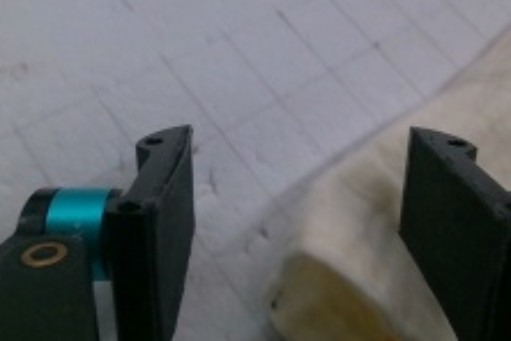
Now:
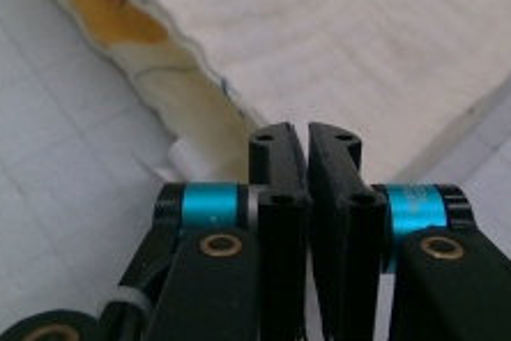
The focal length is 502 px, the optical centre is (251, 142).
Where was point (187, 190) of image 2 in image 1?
on the gripper
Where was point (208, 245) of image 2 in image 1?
on the gripper
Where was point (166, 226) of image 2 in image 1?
on the gripper
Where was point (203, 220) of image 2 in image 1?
on the gripper
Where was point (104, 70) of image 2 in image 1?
hidden
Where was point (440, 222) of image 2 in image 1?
on the gripper
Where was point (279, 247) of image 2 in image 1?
on the gripper
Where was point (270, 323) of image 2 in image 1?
on the gripper
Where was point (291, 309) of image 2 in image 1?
on the gripper
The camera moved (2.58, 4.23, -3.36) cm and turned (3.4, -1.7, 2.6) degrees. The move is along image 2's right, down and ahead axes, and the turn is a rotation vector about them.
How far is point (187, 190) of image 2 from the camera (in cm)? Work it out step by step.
Same point in image 1: it moves with the camera, so can't triangulate
Estimated depth ≈ 8.5 cm
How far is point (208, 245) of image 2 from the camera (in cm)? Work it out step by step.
Same point in image 1: it moves with the camera, so can't triangulate
Estimated depth ≈ 7.2 cm
